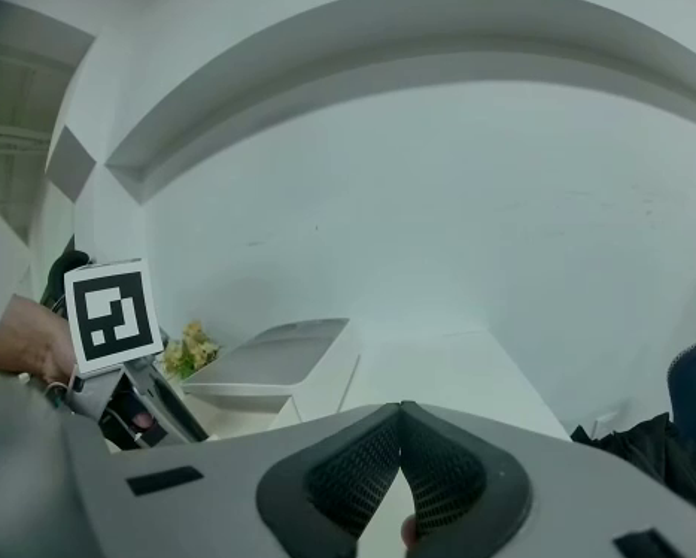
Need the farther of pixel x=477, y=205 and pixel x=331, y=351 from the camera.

pixel x=477, y=205

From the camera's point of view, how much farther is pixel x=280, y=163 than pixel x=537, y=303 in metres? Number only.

0.148

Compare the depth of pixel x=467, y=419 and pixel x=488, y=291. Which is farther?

pixel x=488, y=291

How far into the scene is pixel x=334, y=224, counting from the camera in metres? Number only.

0.498

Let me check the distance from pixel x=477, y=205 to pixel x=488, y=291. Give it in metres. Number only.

0.183

